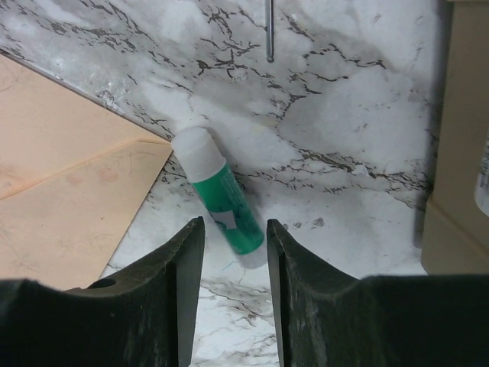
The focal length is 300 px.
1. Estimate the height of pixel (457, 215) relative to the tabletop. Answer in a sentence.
Relative to the tabletop, the height of pixel (457, 215) is 33 millimetres.
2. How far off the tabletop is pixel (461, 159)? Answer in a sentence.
Pixel (461, 159) is 29 millimetres above the tabletop.
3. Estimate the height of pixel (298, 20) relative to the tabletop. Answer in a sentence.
Measured up from the tabletop, pixel (298, 20) is at 0 millimetres.
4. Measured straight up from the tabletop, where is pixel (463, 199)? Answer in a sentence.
Pixel (463, 199) is 34 millimetres above the tabletop.
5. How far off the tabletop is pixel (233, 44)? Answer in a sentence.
Measured up from the tabletop, pixel (233, 44) is at 0 millimetres.
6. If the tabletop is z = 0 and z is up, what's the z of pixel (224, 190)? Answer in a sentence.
Relative to the tabletop, the height of pixel (224, 190) is 19 millimetres.
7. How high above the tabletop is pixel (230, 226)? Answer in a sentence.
Relative to the tabletop, the height of pixel (230, 226) is 21 millimetres.
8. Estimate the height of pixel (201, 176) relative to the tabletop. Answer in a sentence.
Relative to the tabletop, the height of pixel (201, 176) is 19 millimetres.
